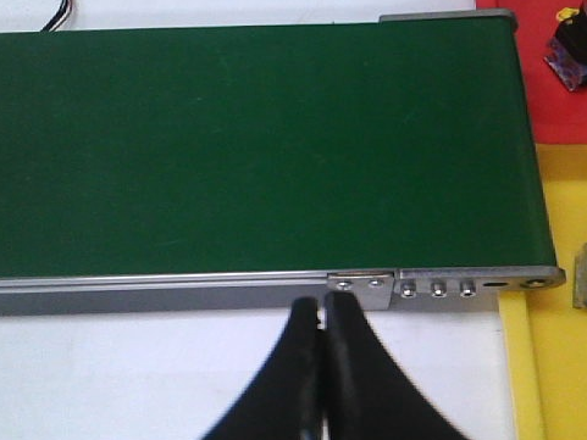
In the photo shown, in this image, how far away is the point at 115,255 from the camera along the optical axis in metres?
0.302

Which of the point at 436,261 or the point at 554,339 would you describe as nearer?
the point at 436,261

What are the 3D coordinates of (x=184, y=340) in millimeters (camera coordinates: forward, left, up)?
(353, 62, -68)

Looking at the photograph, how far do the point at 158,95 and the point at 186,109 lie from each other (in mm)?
19

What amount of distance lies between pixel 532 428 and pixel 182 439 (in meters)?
0.179

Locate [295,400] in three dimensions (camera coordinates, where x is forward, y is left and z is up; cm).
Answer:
(8.0, 0.0, -2.3)

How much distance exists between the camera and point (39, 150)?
0.325m

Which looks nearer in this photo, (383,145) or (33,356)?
(383,145)

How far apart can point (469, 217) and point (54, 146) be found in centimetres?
21.9

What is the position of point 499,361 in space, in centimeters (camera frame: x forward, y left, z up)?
(33.4, -11.4, -7.8)

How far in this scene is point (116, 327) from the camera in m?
0.359

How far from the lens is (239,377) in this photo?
0.343 m

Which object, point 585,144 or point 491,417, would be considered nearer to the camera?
point 491,417

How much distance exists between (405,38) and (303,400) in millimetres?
292

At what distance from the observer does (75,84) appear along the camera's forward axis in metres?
0.339

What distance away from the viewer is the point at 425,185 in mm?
302

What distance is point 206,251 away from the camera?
0.299 meters

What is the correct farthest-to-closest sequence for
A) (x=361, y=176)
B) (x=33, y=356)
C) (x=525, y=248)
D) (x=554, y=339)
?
(x=33, y=356), (x=554, y=339), (x=361, y=176), (x=525, y=248)

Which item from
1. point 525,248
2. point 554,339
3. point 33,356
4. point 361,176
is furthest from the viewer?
point 33,356

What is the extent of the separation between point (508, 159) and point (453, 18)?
9.3 cm

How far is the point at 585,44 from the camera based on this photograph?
0.357m

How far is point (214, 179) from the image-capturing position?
12.31 inches

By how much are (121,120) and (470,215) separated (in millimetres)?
191
